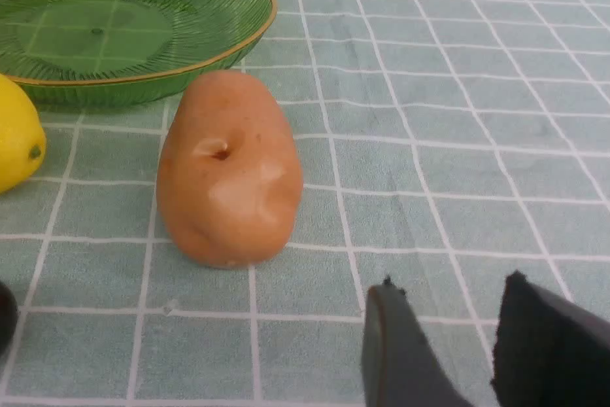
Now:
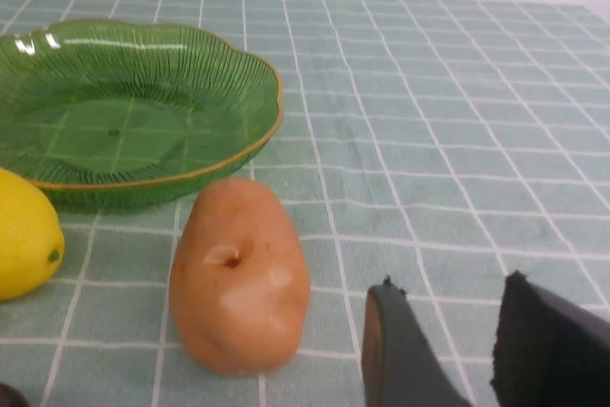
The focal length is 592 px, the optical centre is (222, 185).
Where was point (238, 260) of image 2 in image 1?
[227, 152]
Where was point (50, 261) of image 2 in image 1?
[31, 157]
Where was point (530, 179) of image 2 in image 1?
[533, 78]
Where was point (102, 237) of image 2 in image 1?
[86, 137]
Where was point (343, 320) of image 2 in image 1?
[336, 217]
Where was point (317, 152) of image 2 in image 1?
[312, 52]
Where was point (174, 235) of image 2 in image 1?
[161, 134]
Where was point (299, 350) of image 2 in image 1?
[290, 243]
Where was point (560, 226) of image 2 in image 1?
[561, 124]
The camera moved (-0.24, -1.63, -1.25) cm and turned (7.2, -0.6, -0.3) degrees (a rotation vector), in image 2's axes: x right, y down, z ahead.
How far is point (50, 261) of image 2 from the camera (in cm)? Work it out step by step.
Match in image 1: (31, 157)
Lens distortion: small
With the camera's turn undone = (31, 157) rotated by (-7.2, 0.6, 0.3) degrees = (37, 230)
Parallax in y = 230 - 261 = -31 px
Pixels from centre = 230 - 185 = 45 px
Depth = (focal length · move down - pixels from centre · move ahead) / parallax = (592 · (-1.63) - 45 · (-1.25)) / (-31) = (-964.96 - (-56.25)) / (-31) = -908.71 / (-31) = 29.3 cm
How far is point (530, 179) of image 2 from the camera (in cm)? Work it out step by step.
Match in image 1: (533, 78)
Lens distortion: small
With the camera's turn undone = (533, 78) rotated by (-7.2, 0.6, 0.3) degrees = (537, 155)
Parallax in y = 155 - 179 = -24 px
Pixels from centre = 155 - 185 = -30 px
Depth = (focal length · move down - pixels from centre · move ahead) / parallax = (592 · (-1.63) - (-30) · (-1.25)) / (-24) = (-964.96 - 37.5) / (-24) = -1002.46 / (-24) = 41.8 cm
